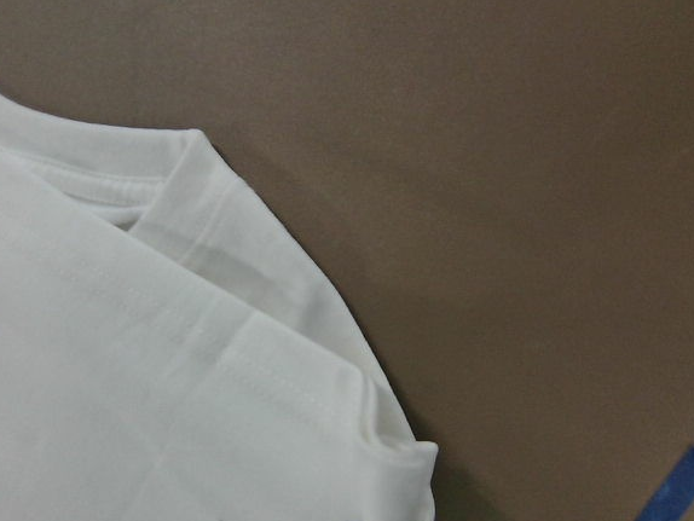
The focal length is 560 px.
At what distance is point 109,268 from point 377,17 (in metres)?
0.127

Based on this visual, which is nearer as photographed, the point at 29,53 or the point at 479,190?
the point at 479,190

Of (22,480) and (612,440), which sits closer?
(612,440)

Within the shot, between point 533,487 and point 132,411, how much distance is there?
136 millimetres

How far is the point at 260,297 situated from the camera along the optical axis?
19.1cm

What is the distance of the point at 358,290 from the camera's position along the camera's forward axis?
188 mm

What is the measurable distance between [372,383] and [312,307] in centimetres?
3.3

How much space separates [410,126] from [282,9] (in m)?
0.061

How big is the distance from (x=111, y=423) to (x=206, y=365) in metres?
0.042

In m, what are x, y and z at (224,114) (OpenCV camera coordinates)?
(-0.043, -0.052, 0.196)

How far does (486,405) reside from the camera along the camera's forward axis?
0.181 meters

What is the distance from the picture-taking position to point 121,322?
7.63 inches

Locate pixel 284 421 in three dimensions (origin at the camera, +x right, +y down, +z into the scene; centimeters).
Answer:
(-2.0, 5.1, 17.8)

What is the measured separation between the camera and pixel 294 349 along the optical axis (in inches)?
7.13

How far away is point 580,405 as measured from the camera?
0.582 feet

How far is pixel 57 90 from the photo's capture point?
0.672ft

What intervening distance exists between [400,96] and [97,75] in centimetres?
11.2

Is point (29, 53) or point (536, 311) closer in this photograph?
point (536, 311)

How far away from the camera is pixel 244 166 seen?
0.194 metres

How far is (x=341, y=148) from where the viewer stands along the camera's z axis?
189mm

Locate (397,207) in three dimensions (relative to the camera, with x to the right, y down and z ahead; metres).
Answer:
(0.017, -0.018, 0.186)
